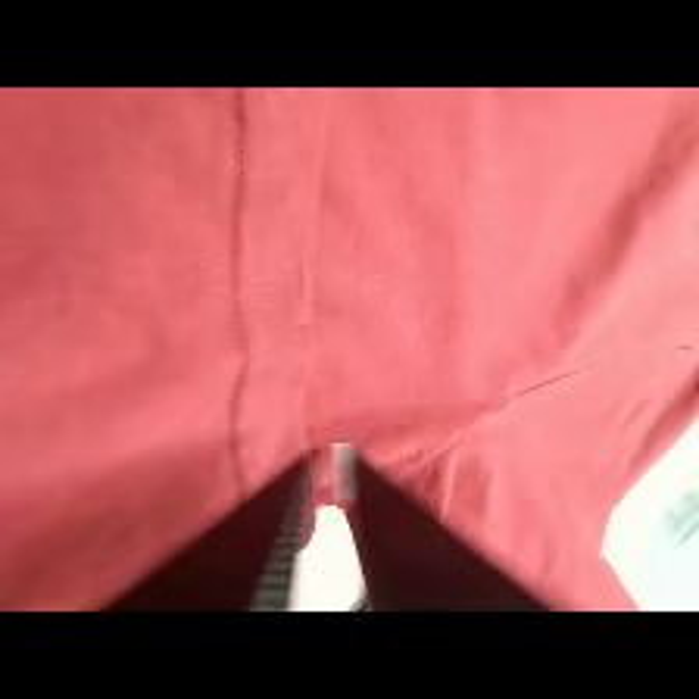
[request] Checking: how far is the spot at (594, 223) from my camera right now?
a: 27.0 centimeters b: 13.4 centimeters
[reply] a
[request] Can you tell how far the spot at (51, 257) is from the camera?
a: 16.8 centimeters b: 8.1 centimeters
[reply] a
[request] Depth order question: does the spot at (151, 394) come after the spot at (619, 382) going away from the camera?
a: No b: Yes
[reply] a
[request] Are the camera and the spot at (129, 138) separated by more than 8.2 centimeters?
a: Yes b: No
[reply] a
[request] Measure the spot at (129, 138) to the spot at (647, 351), straight line.
a: 24.1 centimeters b: 50.6 centimeters
[reply] a
[request] Looking from the camera, how much further away is the spot at (647, 351) than the spot at (528, 223)?
a: 6.8 centimeters b: 4.5 centimeters c: 3.0 centimeters d: 2.0 centimeters
[reply] a
[request] Please estimate how far the spot at (528, 223) lies from the spot at (151, 394).
a: 29.3 centimeters b: 13.8 centimeters
[reply] b
